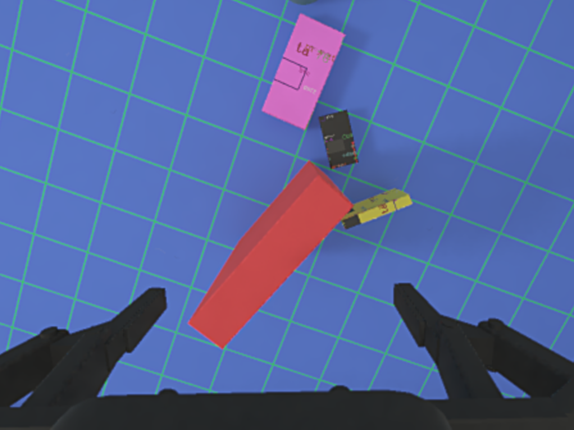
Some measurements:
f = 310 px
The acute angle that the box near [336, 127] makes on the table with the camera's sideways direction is 75 deg.
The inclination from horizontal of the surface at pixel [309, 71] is 0 deg.
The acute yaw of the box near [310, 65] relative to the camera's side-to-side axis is 67 deg.
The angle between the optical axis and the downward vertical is 13 deg.
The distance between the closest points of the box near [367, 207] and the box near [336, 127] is 40 mm.
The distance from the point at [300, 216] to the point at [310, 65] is 177 mm.
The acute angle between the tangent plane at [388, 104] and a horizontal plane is 0 deg.
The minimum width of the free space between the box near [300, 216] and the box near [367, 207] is 31 mm.
